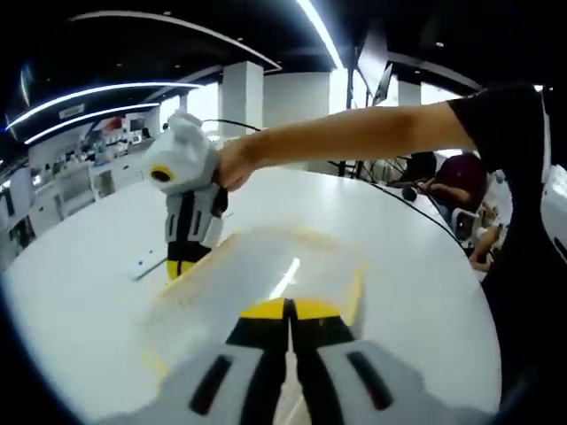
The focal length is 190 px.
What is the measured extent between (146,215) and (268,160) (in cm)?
39.6

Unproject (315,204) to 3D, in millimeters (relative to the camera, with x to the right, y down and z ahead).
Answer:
(78, -19, 494)

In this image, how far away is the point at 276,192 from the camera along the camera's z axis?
568 mm

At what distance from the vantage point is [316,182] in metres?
0.679

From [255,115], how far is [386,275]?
4.737 m

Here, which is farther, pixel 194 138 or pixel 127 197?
pixel 127 197

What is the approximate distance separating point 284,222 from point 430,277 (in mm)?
317

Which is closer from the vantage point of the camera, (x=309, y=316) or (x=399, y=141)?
(x=309, y=316)

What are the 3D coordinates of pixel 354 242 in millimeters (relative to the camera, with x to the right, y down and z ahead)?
(133, 59, 343)

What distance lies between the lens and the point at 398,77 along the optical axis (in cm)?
336.3

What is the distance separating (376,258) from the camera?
296mm

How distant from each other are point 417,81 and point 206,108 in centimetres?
618.8

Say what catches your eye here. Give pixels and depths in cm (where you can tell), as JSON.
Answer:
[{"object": "white round table", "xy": [80, 292]}, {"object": "strip", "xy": [151, 264], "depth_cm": 24.9}, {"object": "clear storage box", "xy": [266, 266]}]

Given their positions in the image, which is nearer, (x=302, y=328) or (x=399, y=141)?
(x=302, y=328)

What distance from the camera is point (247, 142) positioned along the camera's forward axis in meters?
0.229

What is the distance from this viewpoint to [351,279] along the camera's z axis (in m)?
0.255

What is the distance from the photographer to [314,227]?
0.388 metres

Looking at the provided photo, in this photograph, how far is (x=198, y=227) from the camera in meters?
0.186
